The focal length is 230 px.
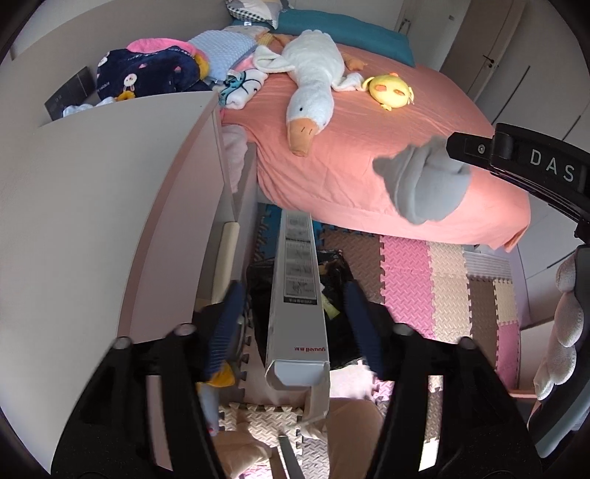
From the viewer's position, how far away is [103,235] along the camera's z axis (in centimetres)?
13.6

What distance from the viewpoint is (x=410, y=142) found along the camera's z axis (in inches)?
27.48

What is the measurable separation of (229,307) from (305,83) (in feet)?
2.478

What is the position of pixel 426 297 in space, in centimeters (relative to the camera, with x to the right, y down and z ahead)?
(61.1, 29.7, 91.6)

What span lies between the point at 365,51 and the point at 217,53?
1249 millimetres

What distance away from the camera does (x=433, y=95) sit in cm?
99.7

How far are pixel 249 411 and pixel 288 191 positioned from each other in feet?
2.689

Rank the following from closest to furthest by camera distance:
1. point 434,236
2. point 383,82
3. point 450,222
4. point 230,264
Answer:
point 230,264 → point 383,82 → point 450,222 → point 434,236

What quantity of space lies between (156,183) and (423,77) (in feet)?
5.889

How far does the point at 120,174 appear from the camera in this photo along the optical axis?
164mm

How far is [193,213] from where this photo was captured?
252mm

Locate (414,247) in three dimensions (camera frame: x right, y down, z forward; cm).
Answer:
(59.0, 6.2, 102.8)

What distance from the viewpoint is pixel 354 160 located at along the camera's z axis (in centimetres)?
66.5

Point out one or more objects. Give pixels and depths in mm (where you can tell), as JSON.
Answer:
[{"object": "black-lined trash bin", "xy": [336, 295], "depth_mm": 838}, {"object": "long grey-white carton", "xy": [299, 313]}]

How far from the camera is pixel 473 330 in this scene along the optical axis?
2.854ft

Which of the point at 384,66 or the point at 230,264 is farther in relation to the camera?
the point at 384,66

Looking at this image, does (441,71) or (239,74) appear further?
(441,71)

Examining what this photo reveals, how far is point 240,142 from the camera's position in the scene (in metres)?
0.564
